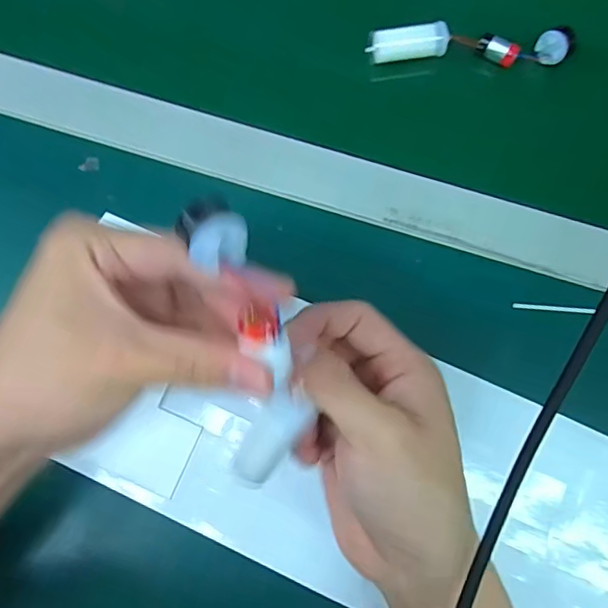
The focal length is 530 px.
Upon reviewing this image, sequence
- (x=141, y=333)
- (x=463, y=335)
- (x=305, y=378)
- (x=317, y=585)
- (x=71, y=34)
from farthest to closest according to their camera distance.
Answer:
(x=71, y=34), (x=463, y=335), (x=317, y=585), (x=305, y=378), (x=141, y=333)

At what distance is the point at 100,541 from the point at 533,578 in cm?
25.3

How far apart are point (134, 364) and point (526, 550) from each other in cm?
25.0

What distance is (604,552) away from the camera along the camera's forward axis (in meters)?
0.303

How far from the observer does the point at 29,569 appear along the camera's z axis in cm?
30.4

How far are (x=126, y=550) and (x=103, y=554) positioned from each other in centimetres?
1.4

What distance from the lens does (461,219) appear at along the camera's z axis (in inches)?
13.78

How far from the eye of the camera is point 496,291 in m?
0.337

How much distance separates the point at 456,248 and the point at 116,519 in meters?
0.272

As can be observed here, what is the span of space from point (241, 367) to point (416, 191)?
8.40 inches

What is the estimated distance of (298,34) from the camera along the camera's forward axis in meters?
1.174

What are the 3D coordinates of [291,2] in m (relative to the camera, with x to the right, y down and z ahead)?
(-0.027, -0.651, 1.138)

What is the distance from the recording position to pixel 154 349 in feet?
0.609

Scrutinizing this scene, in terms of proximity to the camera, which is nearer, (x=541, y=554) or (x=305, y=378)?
(x=305, y=378)

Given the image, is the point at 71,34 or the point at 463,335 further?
the point at 71,34

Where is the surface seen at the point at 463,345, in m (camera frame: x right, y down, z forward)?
(0.099, 0.026, 0.328)

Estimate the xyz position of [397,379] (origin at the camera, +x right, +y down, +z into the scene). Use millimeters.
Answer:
(42, 33, 233)

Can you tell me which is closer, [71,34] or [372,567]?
[372,567]

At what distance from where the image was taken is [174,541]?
0.322 m

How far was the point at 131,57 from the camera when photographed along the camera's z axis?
119.8 centimetres

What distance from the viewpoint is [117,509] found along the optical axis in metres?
0.323

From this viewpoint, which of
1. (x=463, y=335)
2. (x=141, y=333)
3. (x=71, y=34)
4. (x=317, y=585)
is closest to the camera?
(x=141, y=333)

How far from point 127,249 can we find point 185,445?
0.529 ft
